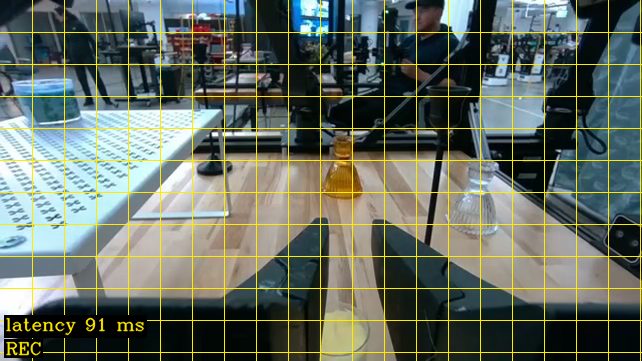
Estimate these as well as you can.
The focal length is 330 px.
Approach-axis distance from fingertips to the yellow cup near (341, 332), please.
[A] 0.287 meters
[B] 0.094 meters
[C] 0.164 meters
B
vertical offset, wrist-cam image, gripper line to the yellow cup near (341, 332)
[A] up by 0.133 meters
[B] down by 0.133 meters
B
